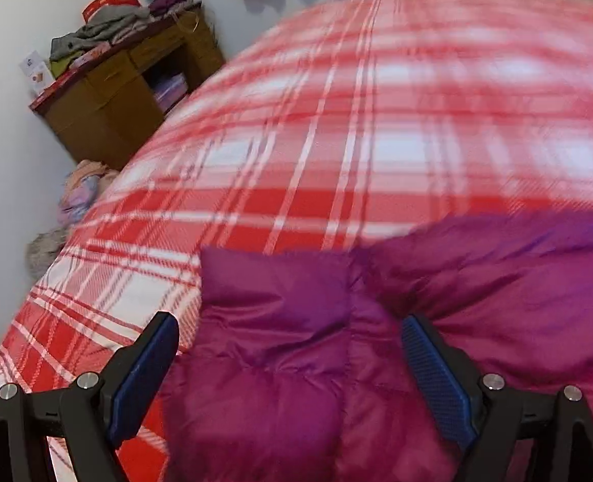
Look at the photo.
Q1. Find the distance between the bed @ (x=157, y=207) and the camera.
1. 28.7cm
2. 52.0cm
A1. 1.

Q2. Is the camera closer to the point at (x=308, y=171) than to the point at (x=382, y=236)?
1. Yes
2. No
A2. 2.

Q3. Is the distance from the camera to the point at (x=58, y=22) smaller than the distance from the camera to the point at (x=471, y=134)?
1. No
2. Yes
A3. 1.

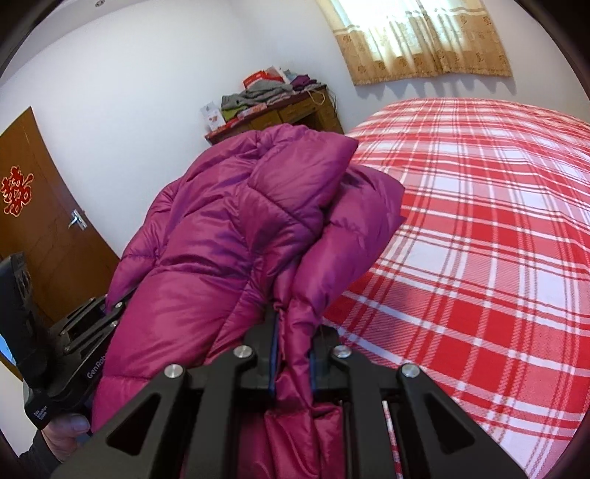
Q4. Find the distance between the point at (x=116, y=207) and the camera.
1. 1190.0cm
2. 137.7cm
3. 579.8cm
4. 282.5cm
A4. 2.

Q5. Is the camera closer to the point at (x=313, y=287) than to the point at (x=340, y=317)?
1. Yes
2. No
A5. 1.

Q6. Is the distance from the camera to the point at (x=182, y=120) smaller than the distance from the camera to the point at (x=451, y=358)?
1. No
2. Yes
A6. 1.

